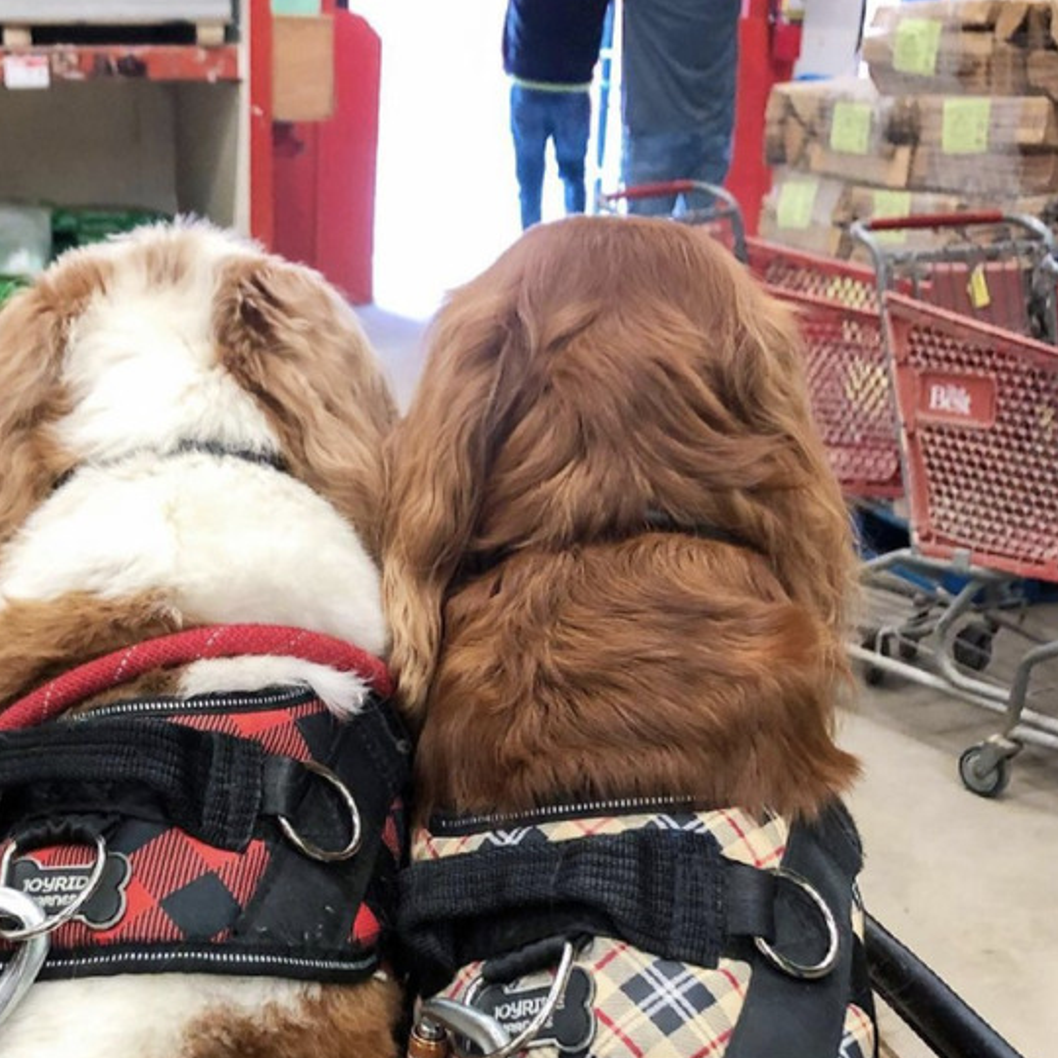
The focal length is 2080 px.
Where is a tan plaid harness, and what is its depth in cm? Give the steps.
Location: (649, 953)
Endpoints: (402, 929), (865, 976)
Size in the image = sqrt((865 - 402)^2 + (976 - 929)^2) = 465 px
True size: about 18.1 cm
Distance = focal length * true size / size in the image = 2080 * 18.1 / 465 = 81.0 cm
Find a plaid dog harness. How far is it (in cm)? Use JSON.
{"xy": [185, 837], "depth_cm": 81.6}
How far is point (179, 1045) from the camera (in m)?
0.769
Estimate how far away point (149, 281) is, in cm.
101.1
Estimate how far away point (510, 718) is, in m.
0.880
